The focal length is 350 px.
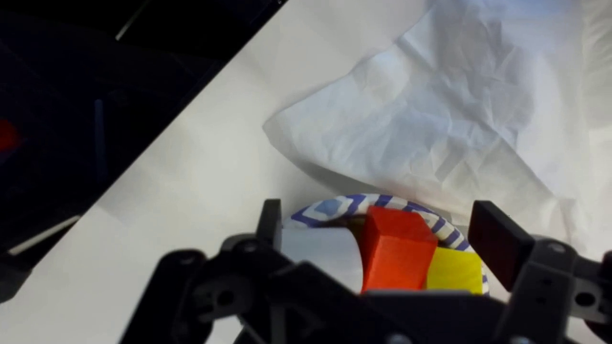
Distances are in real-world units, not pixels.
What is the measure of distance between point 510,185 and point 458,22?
9.1 cm

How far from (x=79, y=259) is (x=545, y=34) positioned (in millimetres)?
315

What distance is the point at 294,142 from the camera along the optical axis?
21.2cm

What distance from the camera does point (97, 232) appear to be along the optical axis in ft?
0.797

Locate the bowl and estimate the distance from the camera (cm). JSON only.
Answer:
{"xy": [450, 231], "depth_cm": 18.8}

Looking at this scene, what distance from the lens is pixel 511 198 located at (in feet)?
0.617

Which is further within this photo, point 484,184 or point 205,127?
point 205,127

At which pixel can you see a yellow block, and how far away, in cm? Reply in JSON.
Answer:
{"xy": [456, 269], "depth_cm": 18.4}

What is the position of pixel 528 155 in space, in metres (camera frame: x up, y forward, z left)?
(0.009, 0.173, -0.108)

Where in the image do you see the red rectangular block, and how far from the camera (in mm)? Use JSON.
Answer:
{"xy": [402, 255], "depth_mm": 168}

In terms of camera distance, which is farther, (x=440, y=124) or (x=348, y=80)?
(x=348, y=80)

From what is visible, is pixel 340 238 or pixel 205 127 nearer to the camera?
pixel 340 238

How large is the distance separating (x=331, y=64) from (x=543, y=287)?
164mm

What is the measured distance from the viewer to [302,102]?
212 mm

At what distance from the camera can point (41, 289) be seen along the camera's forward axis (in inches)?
10.03

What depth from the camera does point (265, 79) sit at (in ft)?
0.709

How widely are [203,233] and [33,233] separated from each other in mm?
93

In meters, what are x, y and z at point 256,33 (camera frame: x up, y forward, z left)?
(0.084, 0.210, 0.031)

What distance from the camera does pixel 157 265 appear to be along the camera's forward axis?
0.105 m

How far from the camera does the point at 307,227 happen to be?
18.5 centimetres
